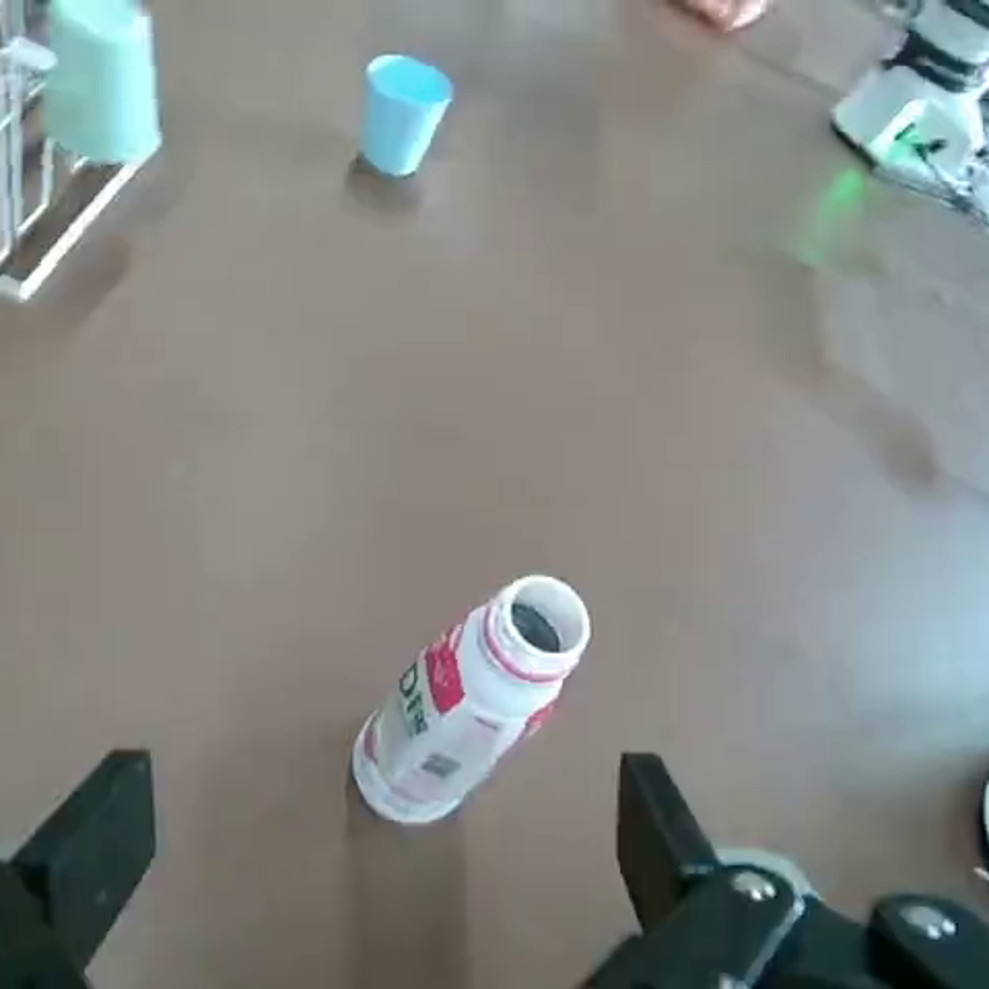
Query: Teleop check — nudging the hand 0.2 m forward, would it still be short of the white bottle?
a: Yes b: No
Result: b: No
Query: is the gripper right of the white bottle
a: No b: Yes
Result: a: No
